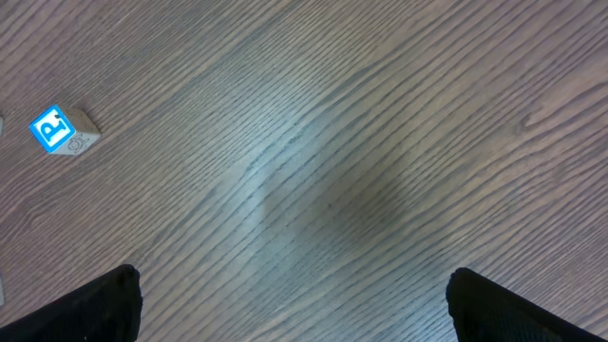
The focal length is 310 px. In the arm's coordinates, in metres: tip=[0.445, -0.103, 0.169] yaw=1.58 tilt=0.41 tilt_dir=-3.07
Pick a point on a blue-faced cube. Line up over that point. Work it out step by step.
Blue-faced cube: at (64, 129)
Spot straight below the gripper: (307, 206)
Error right in the picture ≈ -0.199 m
Error up in the picture ≈ 0.063 m
Picture right, in the arm's axes = (cos(yaw), sin(yaw)) = (cos(1.58), sin(1.58)) = (-0.009, 1.000)
Picture up, in the arm's axes = (-sin(yaw), cos(yaw)) = (-1.000, -0.009)
Move = error right × picture right + error up × picture up = -0.199 × (-0.009, 1.000) + 0.063 × (-1.000, -0.009) = (-0.061, -0.200) m
Goal = tip + move = (0.445, -0.103) + (-0.061, -0.200) = (0.384, -0.303) m
Distance to move = √((-0.061)² + (-0.200)²) = 0.209 m
Lined up already (within 0.02 m)? 0.209 ≥ 0.02, so no
